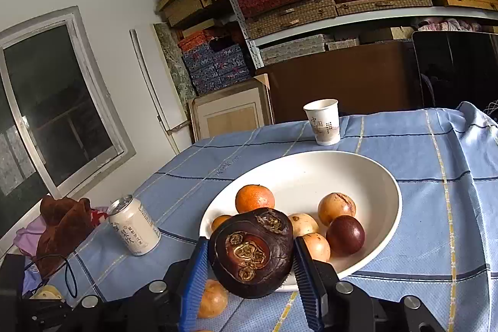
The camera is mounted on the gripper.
Input: Based on the photo, is the dark brown fruit at column 251, row 247 narrow enough to grip with fingers that open to 22 mm? (Y/N)
Output: N
Input: With respect to the orange at column 251, row 197, what is the relative position of the paper cup at column 321, row 113 along the camera's left/right, up/down and forward/back axes?
Output: 136 mm right, 152 mm up, 165 mm forward
Input: To get to the paper cup, does the dark brown fruit at column 251, row 247 need to travel up or down in the frame?
Output: up
Input: With respect to the camera, is the dark brown fruit at column 251, row 247 moved farther or closer when it's brought to the paper cup?
Output: farther
Input: Express, in the camera's frame, the shift needed to bring the orange at column 251, row 197 to the location of the white bowl at column 298, row 180: left/right, up/down, forward/back.
Output: 75 mm right, 21 mm up, 110 mm forward
